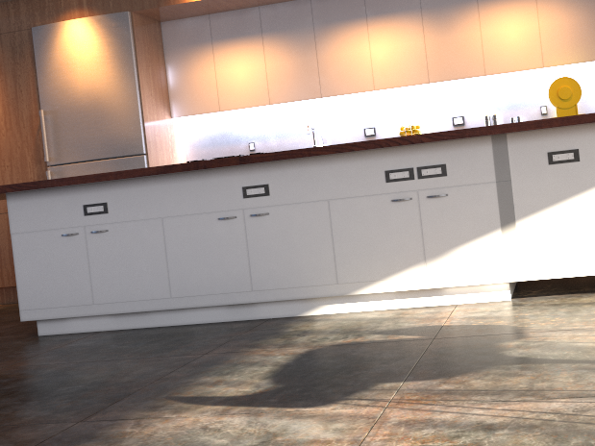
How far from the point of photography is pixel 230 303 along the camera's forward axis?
507 centimetres

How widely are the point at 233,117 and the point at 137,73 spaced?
1.03 metres

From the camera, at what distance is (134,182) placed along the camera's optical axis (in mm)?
5196

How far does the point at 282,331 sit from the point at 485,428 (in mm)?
2241

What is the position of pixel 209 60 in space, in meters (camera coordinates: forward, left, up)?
(7.84, 0.81, 1.50)

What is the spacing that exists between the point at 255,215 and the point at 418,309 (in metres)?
1.09

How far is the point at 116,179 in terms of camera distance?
5.10m

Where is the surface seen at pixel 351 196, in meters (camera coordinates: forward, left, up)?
(4.81, -0.31, 0.15)

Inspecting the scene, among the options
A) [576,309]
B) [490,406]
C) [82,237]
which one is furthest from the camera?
[82,237]

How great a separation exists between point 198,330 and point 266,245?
617 millimetres

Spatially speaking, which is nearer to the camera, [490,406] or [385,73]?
[490,406]

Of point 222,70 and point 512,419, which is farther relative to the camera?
point 222,70

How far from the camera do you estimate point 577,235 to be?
14.6 ft

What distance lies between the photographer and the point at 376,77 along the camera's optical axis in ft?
24.3

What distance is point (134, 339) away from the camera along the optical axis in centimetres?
486

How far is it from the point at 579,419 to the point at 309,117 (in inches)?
226

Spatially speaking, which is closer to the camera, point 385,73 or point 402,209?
point 402,209

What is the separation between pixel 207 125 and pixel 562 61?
131 inches

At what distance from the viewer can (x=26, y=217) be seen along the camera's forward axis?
542 centimetres

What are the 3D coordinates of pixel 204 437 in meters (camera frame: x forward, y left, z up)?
(2.66, 0.28, -0.66)

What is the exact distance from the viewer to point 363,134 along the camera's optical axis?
7704 millimetres

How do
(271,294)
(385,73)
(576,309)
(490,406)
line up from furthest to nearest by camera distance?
(385,73), (271,294), (576,309), (490,406)

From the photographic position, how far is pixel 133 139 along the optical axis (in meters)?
7.46
